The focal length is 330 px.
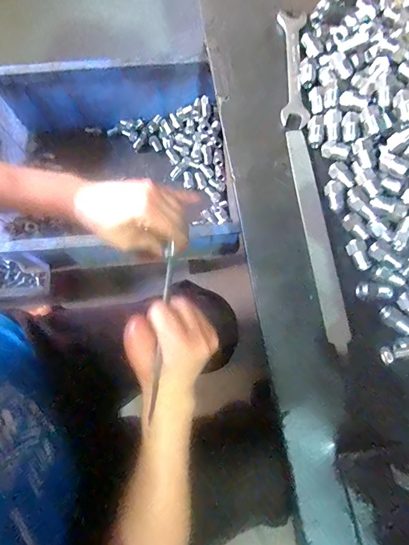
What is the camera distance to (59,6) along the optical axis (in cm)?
146.3

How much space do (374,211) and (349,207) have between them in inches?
0.96

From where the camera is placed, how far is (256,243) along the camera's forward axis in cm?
37.6

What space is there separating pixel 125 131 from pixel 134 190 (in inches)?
14.40

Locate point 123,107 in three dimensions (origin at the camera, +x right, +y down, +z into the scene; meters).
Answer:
(-0.148, -0.300, 0.600)

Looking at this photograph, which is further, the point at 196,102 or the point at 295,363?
the point at 196,102

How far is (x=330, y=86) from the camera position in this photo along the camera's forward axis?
0.379 m

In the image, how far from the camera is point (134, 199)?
0.322 metres

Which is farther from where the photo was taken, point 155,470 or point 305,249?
point 305,249

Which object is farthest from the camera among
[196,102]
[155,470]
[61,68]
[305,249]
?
[196,102]

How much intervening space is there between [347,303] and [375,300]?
0.028 m

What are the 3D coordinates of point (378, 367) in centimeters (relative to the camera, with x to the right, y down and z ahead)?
(17.7, 9.6, 33.4)

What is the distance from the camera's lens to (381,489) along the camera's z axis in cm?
29.8

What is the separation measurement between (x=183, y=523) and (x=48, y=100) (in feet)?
2.160

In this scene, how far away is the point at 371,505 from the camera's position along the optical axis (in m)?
0.299

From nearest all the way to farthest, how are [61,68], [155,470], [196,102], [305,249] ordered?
[155,470], [305,249], [61,68], [196,102]

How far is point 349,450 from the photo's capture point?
0.316m

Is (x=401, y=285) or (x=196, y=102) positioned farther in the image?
(x=196, y=102)

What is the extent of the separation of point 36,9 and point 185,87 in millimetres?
1425

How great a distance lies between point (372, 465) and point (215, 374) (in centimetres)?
57.4

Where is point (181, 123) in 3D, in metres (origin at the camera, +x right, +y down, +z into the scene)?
(-0.044, -0.278, 0.615)

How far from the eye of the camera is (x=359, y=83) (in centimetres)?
37.6

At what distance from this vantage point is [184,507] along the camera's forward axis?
0.332 metres
